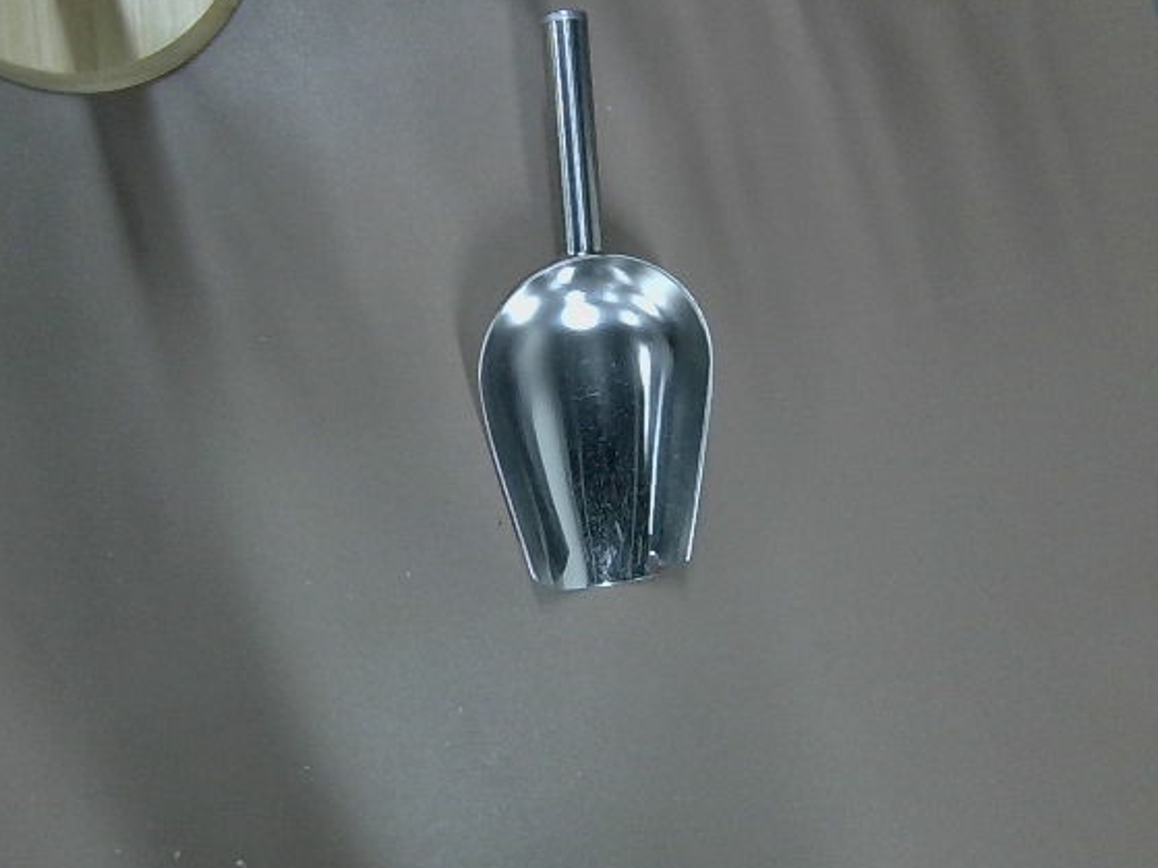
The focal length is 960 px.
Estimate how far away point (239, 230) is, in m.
0.409
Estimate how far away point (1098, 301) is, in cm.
45.6
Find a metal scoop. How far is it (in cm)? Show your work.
Pixel: (593, 375)
Opposite edges: (510, 296), (696, 307)
Size in pixels = √((696 − 510)² + (307 − 296)²) = 186 px
Real size ≈ 7.5 cm
Depth = focal length × real size / size in pixels = 960 × 7.5 / 186 = 38.7 cm
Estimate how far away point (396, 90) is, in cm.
41.6
